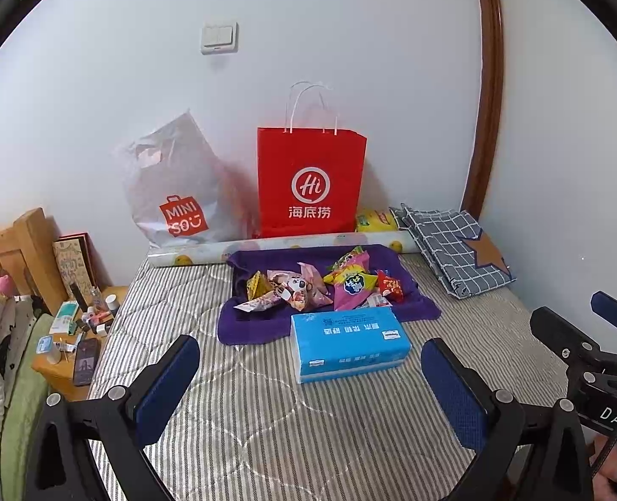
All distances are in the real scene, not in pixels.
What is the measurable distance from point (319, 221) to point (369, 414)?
0.430 m

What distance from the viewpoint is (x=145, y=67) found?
1.428 feet

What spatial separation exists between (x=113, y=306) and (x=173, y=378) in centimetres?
68.5

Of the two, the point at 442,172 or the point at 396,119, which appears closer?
the point at 396,119

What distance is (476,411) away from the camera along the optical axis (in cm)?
5.8

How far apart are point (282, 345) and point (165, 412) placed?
0.323m

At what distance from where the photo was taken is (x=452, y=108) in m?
0.624

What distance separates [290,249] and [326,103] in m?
0.380

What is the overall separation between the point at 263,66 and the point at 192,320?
0.577 m

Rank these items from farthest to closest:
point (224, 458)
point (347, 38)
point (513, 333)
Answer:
point (347, 38) > point (513, 333) > point (224, 458)

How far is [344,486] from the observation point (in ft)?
0.649

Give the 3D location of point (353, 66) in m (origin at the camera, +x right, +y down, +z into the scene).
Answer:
(0.113, -0.471, 0.539)

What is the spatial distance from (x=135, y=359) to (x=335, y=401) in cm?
31.0

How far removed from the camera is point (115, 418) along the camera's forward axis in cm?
4.9

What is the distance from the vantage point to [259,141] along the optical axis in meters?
0.492

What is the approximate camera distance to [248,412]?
27.7 cm

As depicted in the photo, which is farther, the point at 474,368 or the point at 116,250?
the point at 116,250

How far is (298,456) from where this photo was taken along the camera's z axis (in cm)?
23.2

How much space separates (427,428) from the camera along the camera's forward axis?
25.8 cm

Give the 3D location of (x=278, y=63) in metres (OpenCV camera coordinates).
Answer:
(-0.072, -0.452, 0.511)

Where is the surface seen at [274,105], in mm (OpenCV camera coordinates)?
(-83, -354, 566)

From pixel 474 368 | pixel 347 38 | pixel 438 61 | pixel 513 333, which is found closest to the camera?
pixel 474 368
